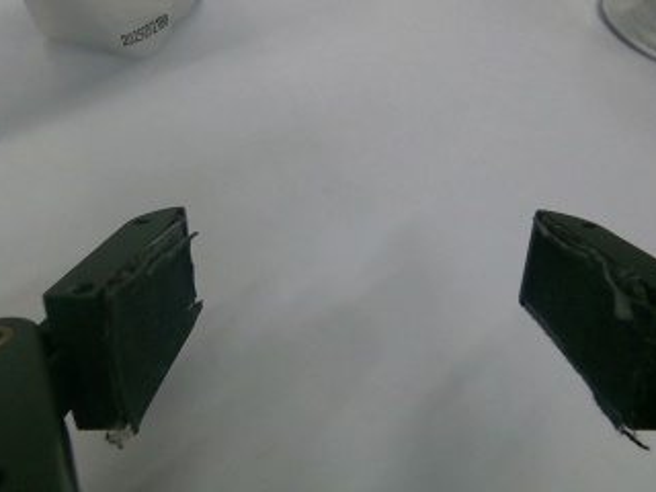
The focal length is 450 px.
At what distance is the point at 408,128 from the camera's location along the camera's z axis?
0.177 metres

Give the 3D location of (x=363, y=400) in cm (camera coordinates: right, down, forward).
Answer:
(1.0, 4.1, 11.9)

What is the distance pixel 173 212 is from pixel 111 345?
3.3 centimetres

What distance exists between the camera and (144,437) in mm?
104

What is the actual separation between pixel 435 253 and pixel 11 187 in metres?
0.131

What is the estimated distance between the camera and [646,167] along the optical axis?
0.195m

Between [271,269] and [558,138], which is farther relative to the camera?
[558,138]

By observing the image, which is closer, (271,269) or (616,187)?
(271,269)

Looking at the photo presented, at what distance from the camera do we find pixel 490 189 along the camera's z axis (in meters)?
0.169

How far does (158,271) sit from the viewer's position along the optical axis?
82 mm

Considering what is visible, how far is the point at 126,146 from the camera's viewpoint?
14.6 cm

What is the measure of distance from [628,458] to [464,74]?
0.528 feet

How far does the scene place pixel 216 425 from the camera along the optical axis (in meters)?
0.109

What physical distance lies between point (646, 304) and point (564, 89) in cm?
18.1

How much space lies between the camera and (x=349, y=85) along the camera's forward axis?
0.602ft

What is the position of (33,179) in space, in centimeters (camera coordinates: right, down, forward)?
(-8.8, -2.0, 13.3)

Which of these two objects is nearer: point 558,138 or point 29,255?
point 29,255
